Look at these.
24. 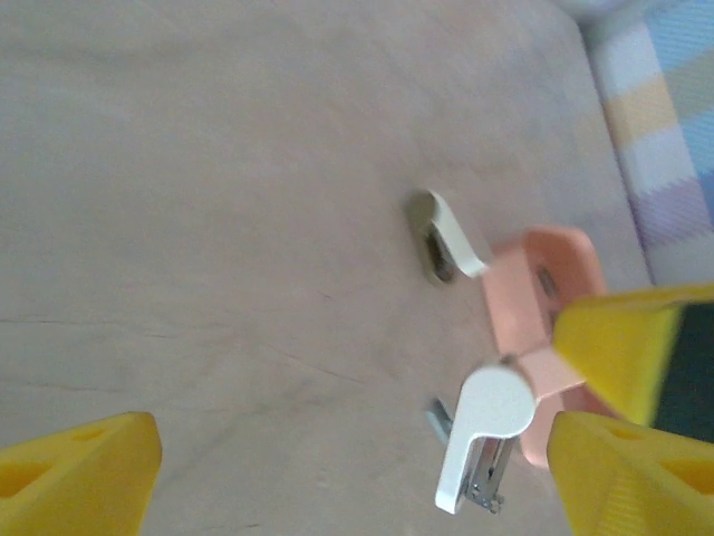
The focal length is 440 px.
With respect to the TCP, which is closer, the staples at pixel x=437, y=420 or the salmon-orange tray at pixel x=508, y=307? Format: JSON {"estimate": "staples"}
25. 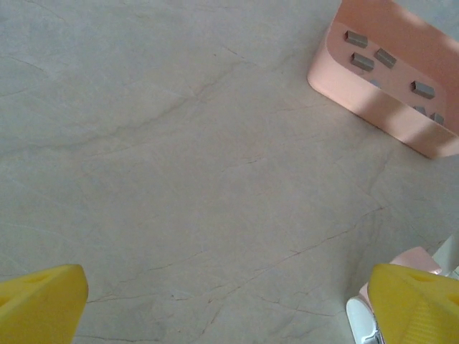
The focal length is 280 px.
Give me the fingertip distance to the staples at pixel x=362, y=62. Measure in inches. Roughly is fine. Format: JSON {"estimate_in": 12}
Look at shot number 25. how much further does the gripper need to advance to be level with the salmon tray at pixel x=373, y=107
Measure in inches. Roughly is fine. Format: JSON {"estimate_in": 8}
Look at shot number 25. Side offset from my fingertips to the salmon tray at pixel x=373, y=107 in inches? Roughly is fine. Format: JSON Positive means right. {"right_in": 5}
